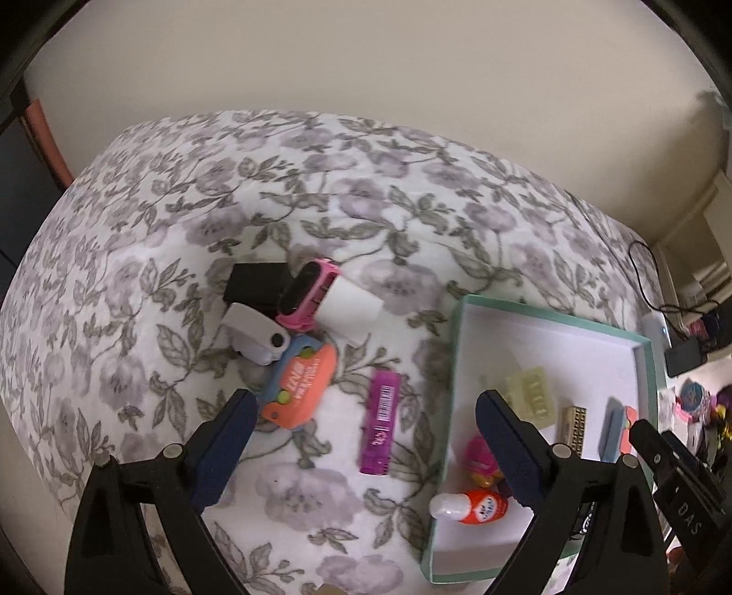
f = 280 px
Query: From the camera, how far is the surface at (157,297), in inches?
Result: ~8.9 inches
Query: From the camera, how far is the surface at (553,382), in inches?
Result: ~8.5 inches
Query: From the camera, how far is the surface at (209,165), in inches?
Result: ~12.3 inches
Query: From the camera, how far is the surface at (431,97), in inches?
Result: ~12.5 inches
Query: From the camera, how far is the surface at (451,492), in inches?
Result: ~7.0 inches
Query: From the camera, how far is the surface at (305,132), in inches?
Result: ~13.6 inches
